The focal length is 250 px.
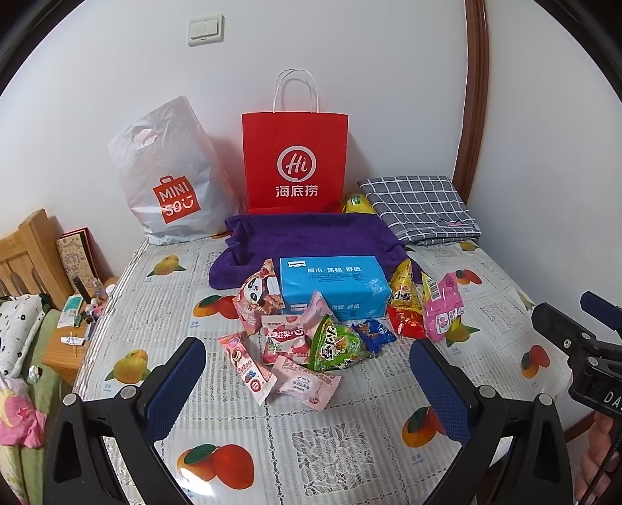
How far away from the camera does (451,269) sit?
477mm

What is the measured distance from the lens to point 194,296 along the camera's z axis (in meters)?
0.374

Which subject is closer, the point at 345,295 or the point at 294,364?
the point at 294,364

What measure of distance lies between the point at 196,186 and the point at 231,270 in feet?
0.687

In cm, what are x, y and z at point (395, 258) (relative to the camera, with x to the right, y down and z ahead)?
(16.8, 1.0, 46.8)

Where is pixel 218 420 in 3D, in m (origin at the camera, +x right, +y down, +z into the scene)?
(-0.104, 0.184, 0.210)

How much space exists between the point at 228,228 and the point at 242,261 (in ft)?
0.459

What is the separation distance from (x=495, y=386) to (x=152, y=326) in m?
0.528

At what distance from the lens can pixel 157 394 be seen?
59 mm

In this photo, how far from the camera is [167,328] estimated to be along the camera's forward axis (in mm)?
312

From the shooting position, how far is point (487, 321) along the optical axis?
0.345m

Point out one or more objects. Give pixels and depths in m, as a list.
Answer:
- green bag (337, 346): 0.270 m
- panda pack (257, 295): 0.316 m
- yellow packet (356, 203): 0.616 m
- flat pink packet (307, 382): 0.242 m
- white Miniso plastic bag (171, 176): 0.422 m
- light blue tissue pack (335, 285): 0.330 m

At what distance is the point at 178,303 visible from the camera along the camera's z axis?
1.178 ft

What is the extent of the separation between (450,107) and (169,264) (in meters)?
0.905

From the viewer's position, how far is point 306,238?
53.7 centimetres

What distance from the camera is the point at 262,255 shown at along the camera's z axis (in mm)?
480

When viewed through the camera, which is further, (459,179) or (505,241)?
(459,179)

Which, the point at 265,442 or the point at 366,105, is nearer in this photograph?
the point at 265,442
